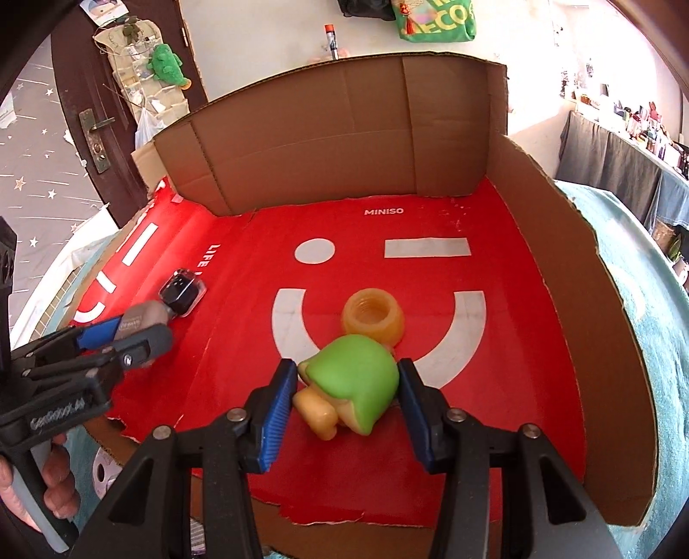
What's the camera's distance to the grey case located at (142,318)?
(A) 209 mm
(B) 317 mm
(C) 480 mm
(D) 138 mm
(D)

camera to the red floor located at (495,387) distance pls
(A) 54 mm
(B) 113 mm
(B)

closest to cam between the black case located at (182,293) and the spot at pixel (427,424)?
(A) the spot at pixel (427,424)
(B) the black case located at (182,293)
(A)

